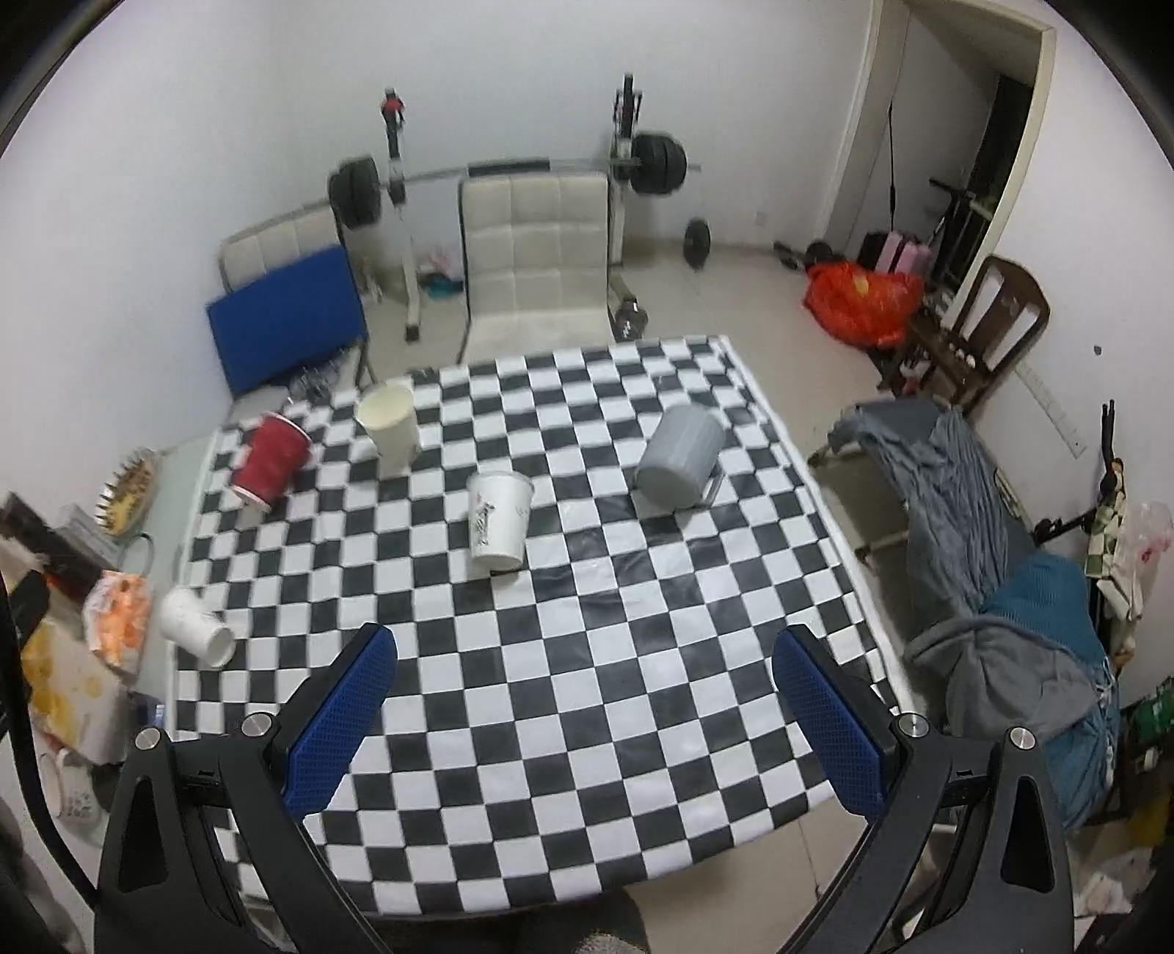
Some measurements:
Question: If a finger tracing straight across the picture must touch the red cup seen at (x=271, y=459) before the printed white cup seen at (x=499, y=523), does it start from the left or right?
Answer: left

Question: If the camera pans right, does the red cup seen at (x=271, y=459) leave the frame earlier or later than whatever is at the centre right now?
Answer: earlier

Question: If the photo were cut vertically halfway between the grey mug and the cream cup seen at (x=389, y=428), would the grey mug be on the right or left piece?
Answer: right

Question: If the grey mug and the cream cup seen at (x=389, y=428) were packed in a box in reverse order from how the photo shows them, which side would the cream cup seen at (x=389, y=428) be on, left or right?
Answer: right

